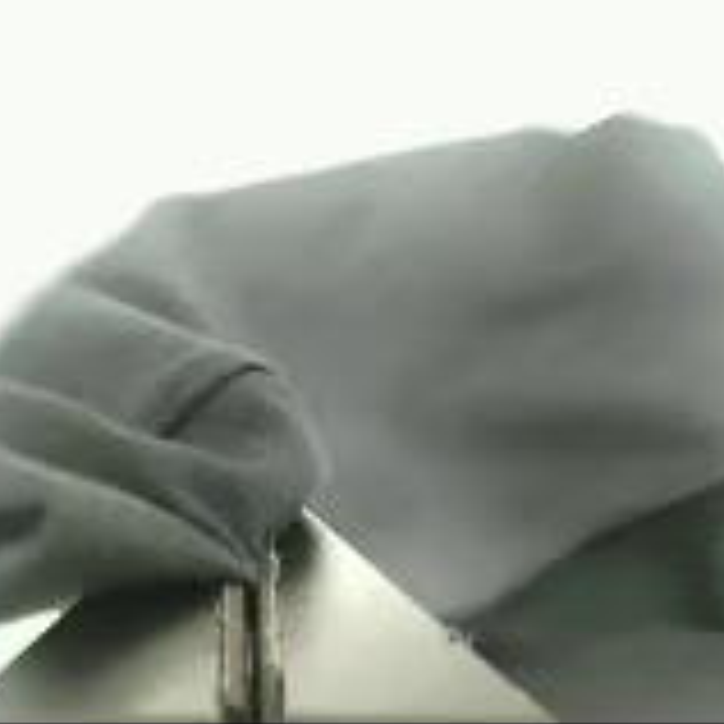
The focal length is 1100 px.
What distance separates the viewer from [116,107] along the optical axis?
0.35 m

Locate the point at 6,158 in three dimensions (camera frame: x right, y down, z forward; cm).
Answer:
(-10.7, -6.2, 32.5)

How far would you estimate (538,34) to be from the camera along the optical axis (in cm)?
50.8

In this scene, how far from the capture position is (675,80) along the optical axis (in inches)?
23.00

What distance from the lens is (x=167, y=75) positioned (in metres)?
0.36

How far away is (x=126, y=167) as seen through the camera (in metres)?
0.35

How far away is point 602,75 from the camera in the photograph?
54.0 cm

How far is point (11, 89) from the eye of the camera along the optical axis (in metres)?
0.32

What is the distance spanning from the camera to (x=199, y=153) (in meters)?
0.37

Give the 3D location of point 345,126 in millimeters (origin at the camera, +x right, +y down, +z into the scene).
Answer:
(-6, -90, 419)

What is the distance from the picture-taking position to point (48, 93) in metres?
0.33
